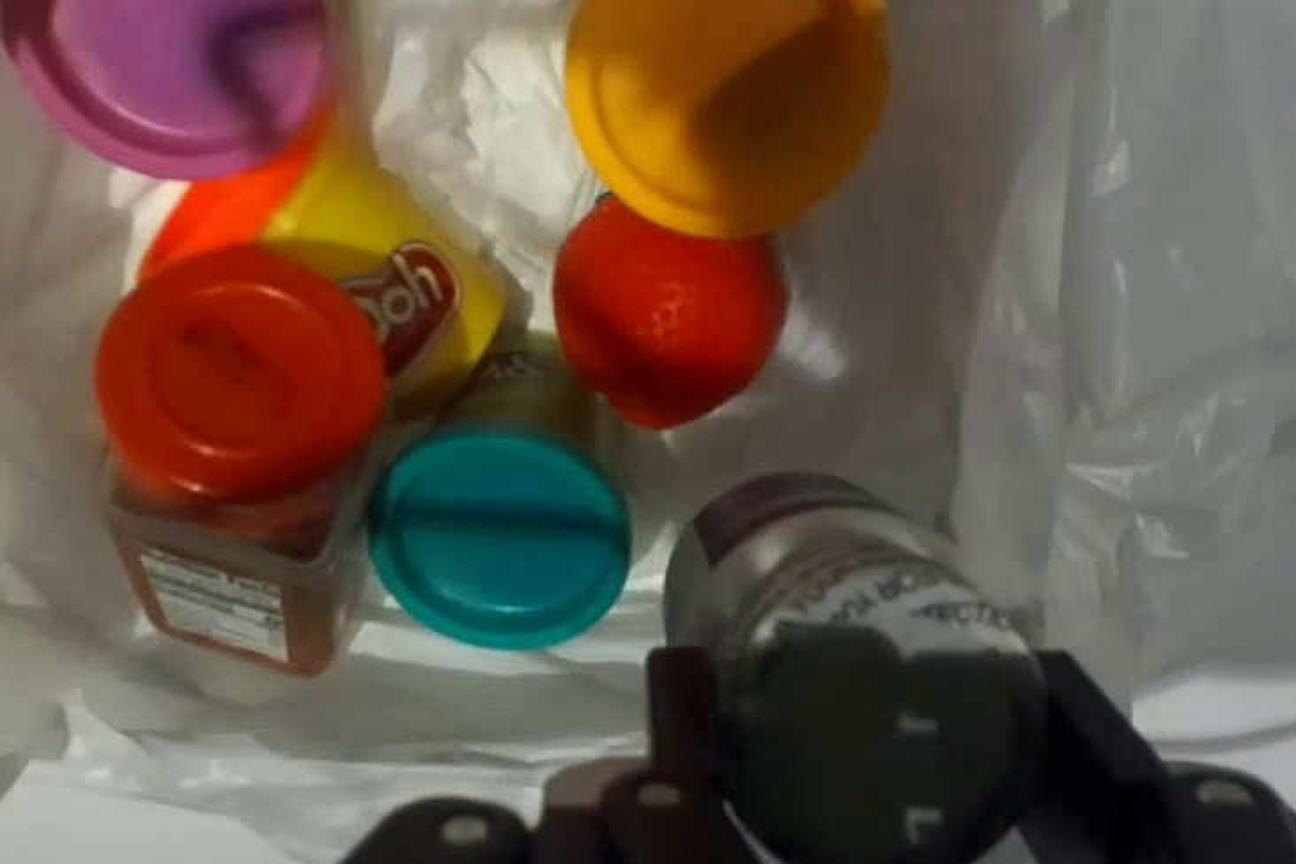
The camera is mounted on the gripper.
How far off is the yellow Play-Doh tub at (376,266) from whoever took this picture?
23.3 centimeters.
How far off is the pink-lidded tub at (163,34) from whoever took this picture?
19.9 centimeters.
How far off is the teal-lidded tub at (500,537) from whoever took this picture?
24.3 centimeters.
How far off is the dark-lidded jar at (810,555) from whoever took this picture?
15.9 centimeters.
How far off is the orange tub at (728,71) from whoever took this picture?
20.1 centimeters.
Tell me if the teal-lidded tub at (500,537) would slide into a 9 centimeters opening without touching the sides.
Yep.
